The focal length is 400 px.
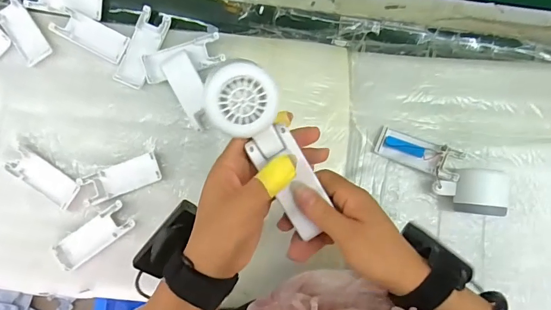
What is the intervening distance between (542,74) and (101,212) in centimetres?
59.7

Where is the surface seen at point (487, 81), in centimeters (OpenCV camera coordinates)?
(27.9, -9.7, 53.0)

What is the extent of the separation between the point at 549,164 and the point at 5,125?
71.3 centimetres

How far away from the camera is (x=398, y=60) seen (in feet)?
1.785

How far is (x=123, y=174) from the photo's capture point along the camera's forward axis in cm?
53.0

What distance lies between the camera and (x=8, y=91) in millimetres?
541

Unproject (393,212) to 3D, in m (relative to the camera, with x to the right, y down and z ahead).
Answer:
(0.152, 0.075, 0.520)

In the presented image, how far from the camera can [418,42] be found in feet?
1.768

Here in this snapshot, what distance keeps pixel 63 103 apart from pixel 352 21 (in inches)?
15.84

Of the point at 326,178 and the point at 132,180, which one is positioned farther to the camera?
the point at 132,180

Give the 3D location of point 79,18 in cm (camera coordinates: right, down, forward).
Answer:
(-26.2, -18.2, 53.9)

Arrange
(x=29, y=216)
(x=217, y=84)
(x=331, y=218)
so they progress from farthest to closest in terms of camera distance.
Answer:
(x=29, y=216), (x=331, y=218), (x=217, y=84)

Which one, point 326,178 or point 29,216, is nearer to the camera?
point 326,178

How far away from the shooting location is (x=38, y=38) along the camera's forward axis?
1.759ft

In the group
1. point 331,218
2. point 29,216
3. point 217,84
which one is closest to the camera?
point 217,84

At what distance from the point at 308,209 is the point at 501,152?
13.13 inches

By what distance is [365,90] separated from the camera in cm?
52.5

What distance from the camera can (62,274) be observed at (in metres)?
0.513

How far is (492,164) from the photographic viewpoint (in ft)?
1.692

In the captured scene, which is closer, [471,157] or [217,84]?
[217,84]

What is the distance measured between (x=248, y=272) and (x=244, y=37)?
1.028ft

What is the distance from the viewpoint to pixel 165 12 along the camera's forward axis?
0.553m

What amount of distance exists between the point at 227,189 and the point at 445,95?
354 millimetres
